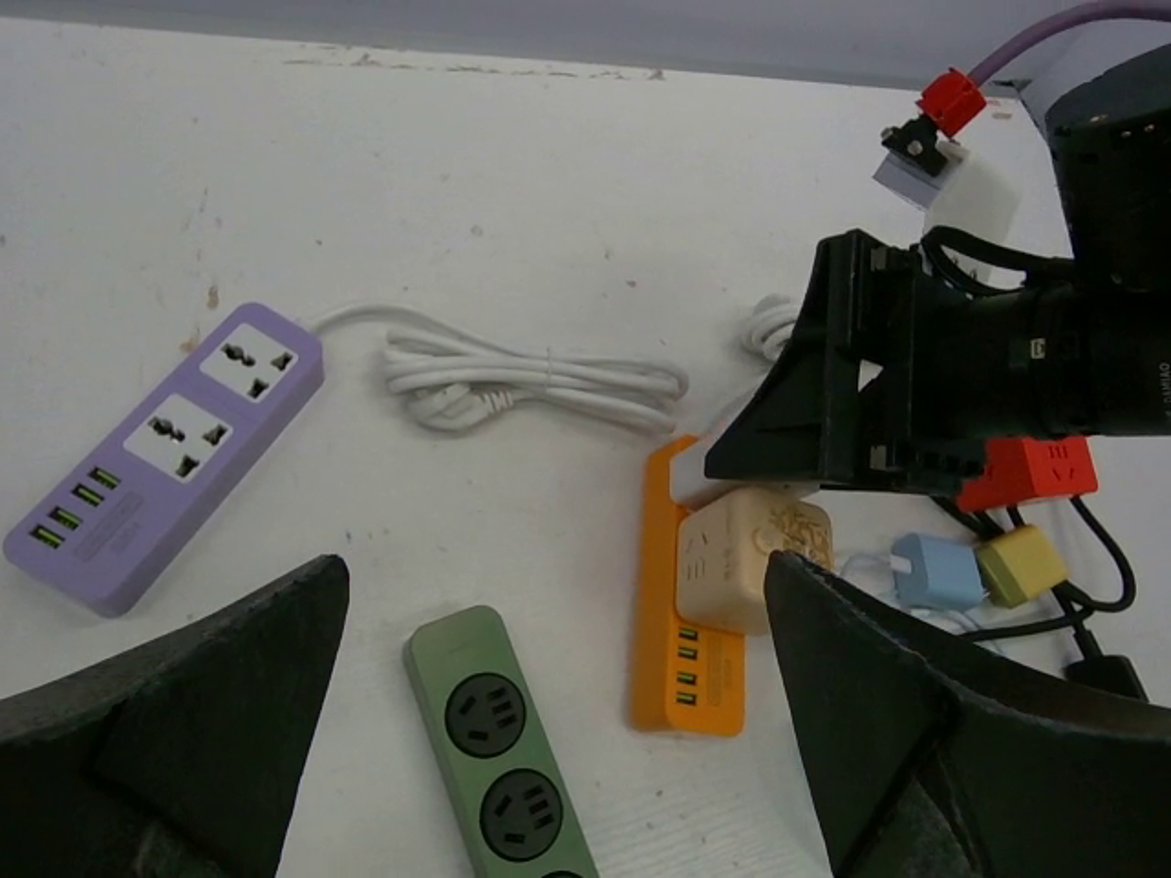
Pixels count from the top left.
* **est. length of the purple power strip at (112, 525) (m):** 0.156
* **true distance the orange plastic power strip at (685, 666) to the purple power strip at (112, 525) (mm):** 267
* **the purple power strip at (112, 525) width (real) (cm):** 5.5
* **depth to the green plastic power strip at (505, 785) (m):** 0.310
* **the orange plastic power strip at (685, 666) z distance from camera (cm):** 35.2
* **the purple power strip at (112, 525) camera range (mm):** 302
